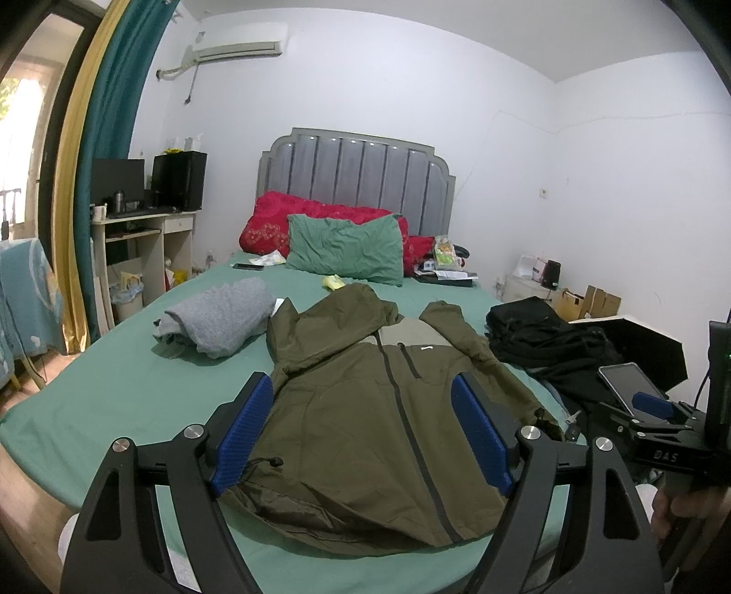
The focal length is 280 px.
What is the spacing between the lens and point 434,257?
65.51 inches

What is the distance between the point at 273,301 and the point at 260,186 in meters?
1.48

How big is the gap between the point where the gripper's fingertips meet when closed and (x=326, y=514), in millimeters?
253

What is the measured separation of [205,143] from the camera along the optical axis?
1.72 metres

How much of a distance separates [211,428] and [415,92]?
7.951 feet

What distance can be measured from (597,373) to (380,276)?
1057 millimetres

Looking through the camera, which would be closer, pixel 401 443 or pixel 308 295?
pixel 401 443

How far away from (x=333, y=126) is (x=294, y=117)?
1.007 feet

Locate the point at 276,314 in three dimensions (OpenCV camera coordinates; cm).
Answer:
(-22.6, 3.9, 71.9)

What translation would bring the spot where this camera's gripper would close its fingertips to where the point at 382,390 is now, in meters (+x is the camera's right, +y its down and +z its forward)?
(0.042, 0.152, 0.428)

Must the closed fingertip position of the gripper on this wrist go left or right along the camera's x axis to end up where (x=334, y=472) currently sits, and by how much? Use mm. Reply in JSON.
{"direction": "left", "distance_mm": 38}

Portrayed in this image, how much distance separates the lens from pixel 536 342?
2.327 ft

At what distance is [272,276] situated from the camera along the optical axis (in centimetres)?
128.0

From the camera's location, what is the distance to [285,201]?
169.2cm

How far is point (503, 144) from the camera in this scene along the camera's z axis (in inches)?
77.06

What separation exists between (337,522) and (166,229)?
1917 mm

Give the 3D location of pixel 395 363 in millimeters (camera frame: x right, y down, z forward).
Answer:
(83, 157, 683)

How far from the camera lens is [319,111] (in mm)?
1757

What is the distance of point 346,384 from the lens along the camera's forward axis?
555 mm

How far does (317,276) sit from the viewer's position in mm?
1385

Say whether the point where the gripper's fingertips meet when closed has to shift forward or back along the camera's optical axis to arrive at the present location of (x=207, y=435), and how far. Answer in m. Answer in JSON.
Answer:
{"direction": "back", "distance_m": 0.061}

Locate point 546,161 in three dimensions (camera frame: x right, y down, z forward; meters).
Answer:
(1.759, -1.323, 2.030)

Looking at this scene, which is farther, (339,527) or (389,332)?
(389,332)

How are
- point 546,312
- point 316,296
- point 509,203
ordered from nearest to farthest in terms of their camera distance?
point 546,312
point 316,296
point 509,203

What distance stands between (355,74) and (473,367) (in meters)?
2.19

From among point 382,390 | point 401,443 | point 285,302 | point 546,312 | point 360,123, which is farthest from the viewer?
point 360,123

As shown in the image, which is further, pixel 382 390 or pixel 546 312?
pixel 546 312
